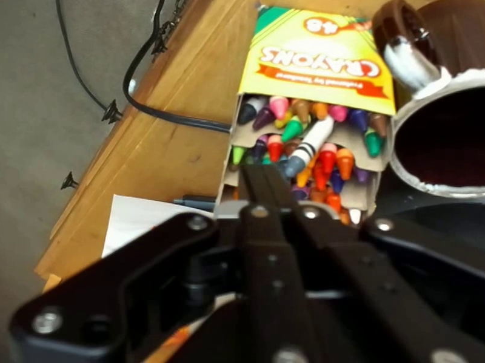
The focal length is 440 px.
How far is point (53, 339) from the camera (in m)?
0.082
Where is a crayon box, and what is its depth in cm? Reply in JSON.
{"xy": [314, 62], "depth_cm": 23.4}
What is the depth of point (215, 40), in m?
0.304
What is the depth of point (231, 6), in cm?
28.5
